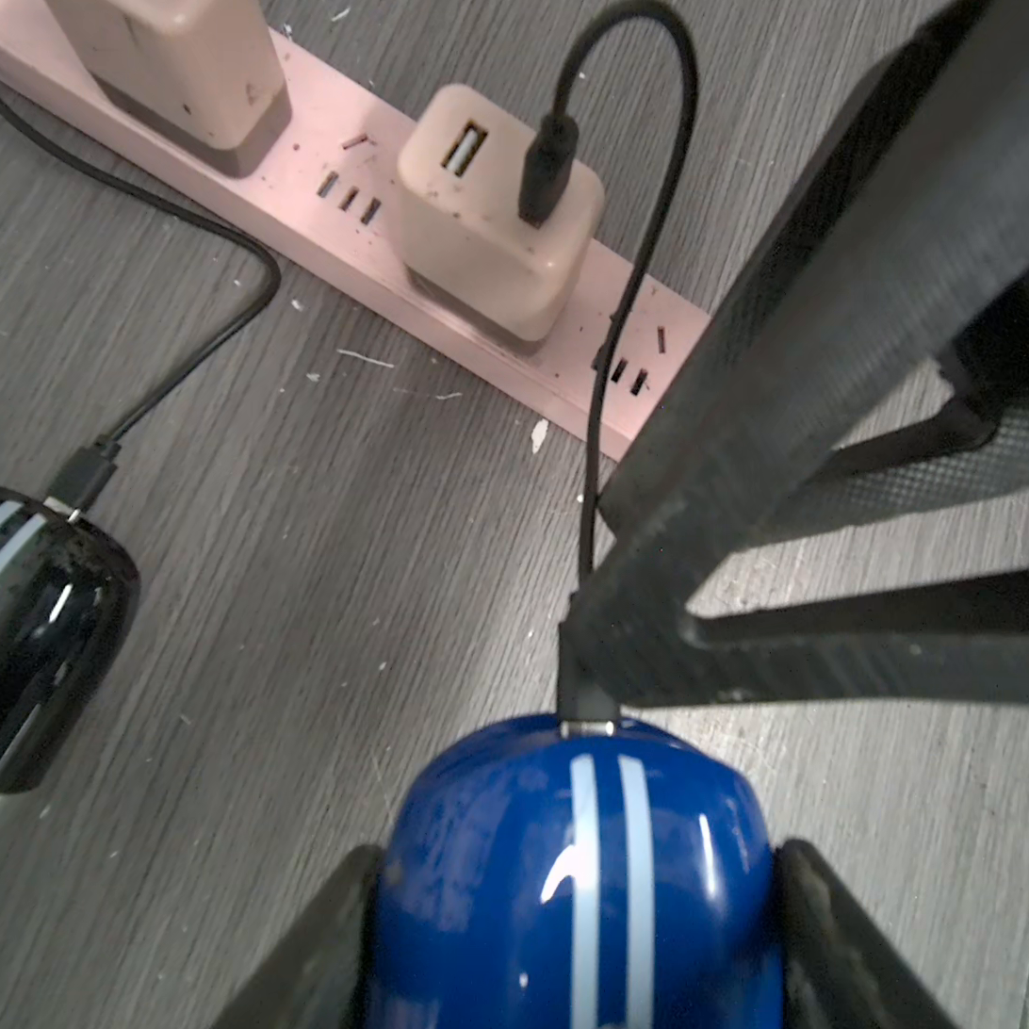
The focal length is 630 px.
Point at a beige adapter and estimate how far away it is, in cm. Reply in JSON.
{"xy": [502, 264], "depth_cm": 14.3}
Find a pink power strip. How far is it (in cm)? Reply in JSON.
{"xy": [307, 204], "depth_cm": 16.7}
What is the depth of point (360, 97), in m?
0.174
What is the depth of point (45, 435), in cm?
17.2
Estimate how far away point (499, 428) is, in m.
0.198
